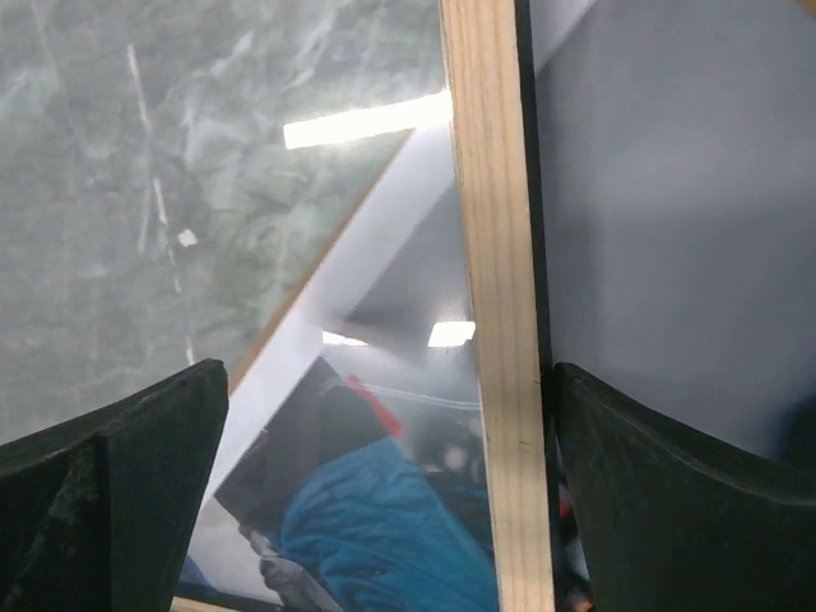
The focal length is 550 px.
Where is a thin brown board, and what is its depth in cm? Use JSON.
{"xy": [486, 51], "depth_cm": 12.2}
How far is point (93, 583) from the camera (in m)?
0.086
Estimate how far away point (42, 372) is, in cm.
23.9
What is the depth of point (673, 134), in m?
0.126
